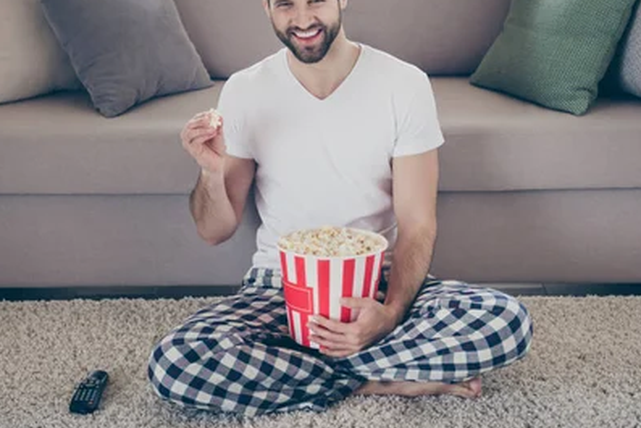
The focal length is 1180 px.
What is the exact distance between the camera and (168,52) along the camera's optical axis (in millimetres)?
2846

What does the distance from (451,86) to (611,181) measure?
52cm

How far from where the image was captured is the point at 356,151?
7.32 feet

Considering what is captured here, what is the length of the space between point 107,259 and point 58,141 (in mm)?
300

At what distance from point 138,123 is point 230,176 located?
0.44 m

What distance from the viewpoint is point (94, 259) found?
2.73 metres

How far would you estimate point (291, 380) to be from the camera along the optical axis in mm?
2125

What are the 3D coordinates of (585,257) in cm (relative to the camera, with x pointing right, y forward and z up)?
(61, 273, -10)

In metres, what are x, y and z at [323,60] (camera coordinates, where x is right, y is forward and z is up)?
(0.01, 2.23, 0.29)

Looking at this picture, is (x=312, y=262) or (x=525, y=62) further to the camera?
(x=525, y=62)

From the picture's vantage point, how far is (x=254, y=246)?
2.69 m

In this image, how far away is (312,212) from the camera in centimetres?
226

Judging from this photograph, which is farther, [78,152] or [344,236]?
[78,152]

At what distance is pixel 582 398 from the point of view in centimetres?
222

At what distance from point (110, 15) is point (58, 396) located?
950 millimetres

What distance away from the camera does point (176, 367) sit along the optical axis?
2.10m

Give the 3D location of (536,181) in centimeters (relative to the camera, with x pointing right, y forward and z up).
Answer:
(48, 265, 7)

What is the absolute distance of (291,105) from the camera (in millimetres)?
2251

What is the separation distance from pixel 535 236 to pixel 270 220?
712 millimetres

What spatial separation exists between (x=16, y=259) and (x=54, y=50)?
516 mm
